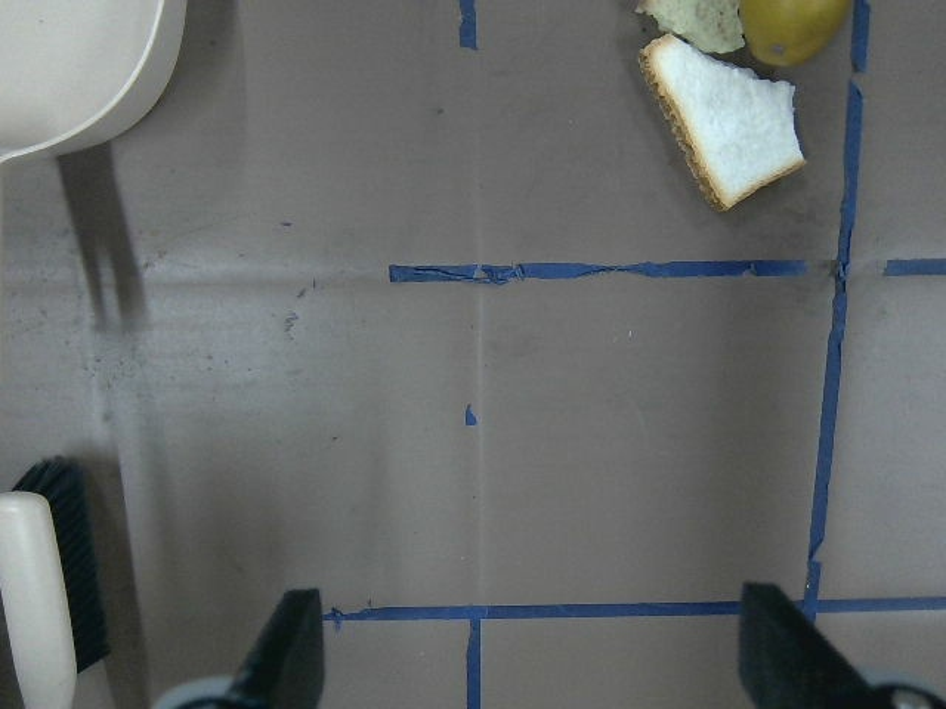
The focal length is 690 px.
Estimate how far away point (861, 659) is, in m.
0.494
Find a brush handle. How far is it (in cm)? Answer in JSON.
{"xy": [31, 567], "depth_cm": 41.9}
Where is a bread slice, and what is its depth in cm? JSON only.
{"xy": [730, 117], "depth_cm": 40.8}
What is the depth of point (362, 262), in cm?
43.9
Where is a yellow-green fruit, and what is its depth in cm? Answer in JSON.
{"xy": [787, 30], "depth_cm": 36.7}
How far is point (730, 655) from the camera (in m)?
0.493
